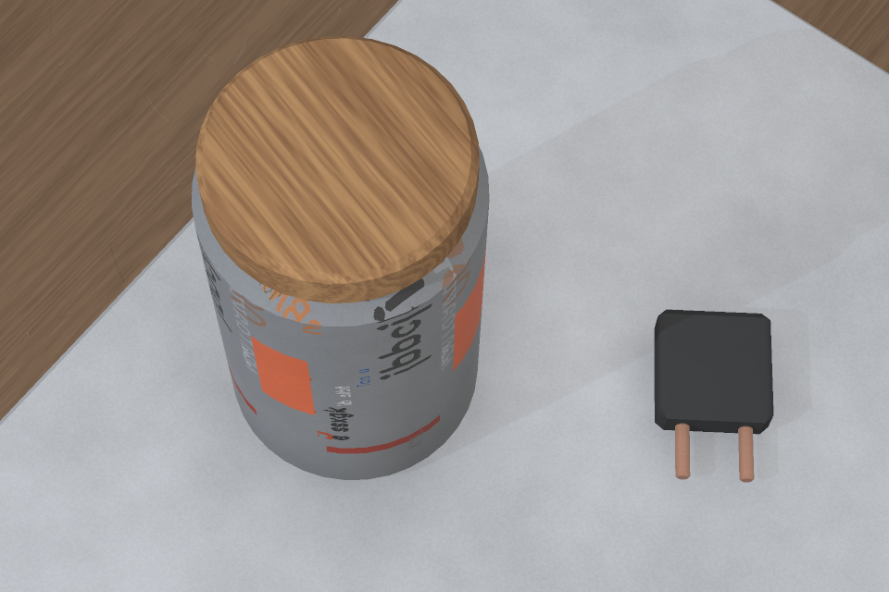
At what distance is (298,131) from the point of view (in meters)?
0.456

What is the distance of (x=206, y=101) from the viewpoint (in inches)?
55.98

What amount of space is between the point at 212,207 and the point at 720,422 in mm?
188

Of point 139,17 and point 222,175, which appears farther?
point 139,17

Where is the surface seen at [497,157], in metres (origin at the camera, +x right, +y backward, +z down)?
(0.017, -0.612, -0.045)

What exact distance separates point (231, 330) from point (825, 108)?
23.3cm

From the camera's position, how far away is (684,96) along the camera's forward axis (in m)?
0.622

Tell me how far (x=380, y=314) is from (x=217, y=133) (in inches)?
2.33

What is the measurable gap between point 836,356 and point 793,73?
103 millimetres

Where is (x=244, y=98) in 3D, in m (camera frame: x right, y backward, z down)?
(-0.049, -0.460, -0.048)

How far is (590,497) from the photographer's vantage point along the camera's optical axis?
0.563 metres

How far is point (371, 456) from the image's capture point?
0.541m

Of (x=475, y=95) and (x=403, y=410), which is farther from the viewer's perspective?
(x=475, y=95)

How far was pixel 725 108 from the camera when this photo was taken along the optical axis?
2.035 ft

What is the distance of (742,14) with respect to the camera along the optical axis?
2.087 ft

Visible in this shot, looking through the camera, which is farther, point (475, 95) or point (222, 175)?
point (475, 95)

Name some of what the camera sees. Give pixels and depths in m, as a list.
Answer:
- jar (344,252): 0.443 m

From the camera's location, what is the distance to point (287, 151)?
454 millimetres
